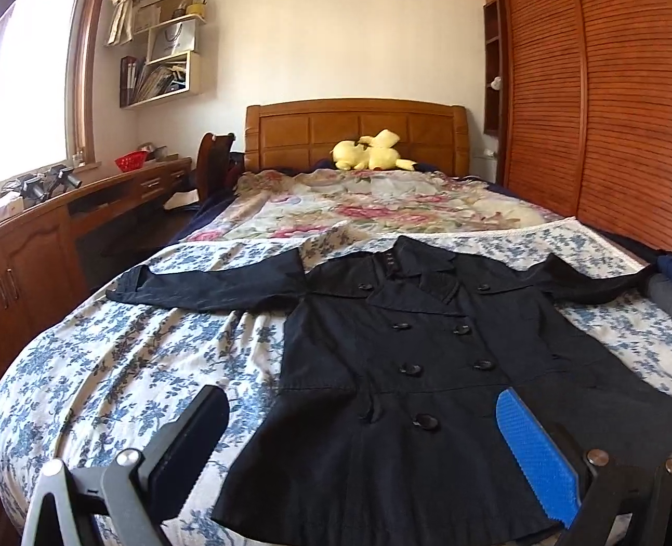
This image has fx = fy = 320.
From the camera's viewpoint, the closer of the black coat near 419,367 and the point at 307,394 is the point at 307,394.
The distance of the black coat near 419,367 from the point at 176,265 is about 25.1 inches.
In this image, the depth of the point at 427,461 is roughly 8.8 inches.
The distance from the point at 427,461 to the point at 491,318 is 11.9 inches.
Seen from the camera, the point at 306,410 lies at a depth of 11.0 inches.
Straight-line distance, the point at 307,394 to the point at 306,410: 1.1 inches.
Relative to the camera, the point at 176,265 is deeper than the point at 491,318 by 10.8 inches.
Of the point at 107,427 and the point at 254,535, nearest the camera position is the point at 254,535.
